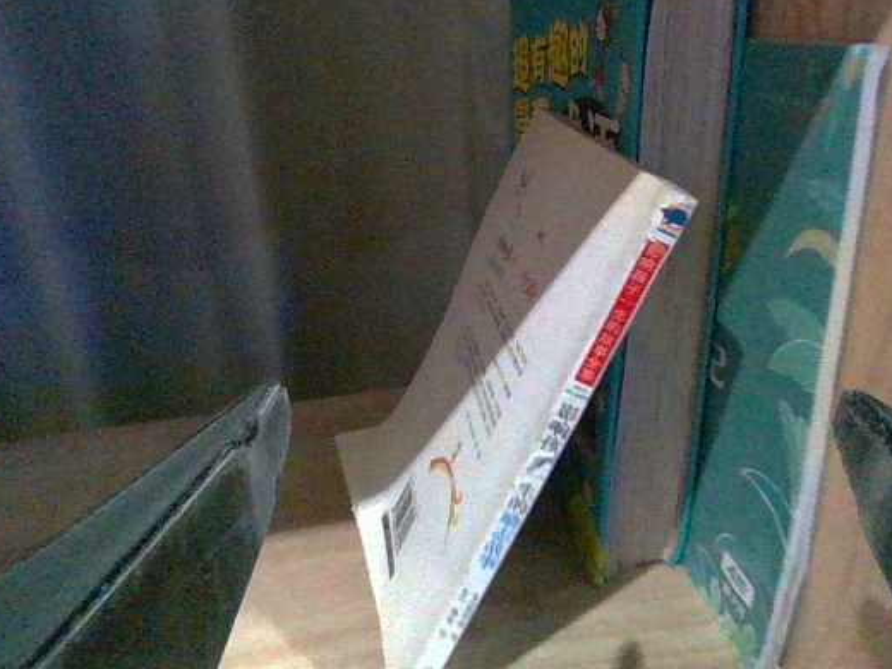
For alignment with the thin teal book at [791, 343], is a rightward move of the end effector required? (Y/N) Y
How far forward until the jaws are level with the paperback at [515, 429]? About 9.2 cm.
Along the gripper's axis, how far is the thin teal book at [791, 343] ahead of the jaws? Around 10.1 cm forward.
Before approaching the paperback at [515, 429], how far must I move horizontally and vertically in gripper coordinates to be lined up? The gripper should go 0.3 cm left and 9.1 cm down.
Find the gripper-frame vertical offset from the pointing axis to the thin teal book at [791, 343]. Shift 6.3 cm down.
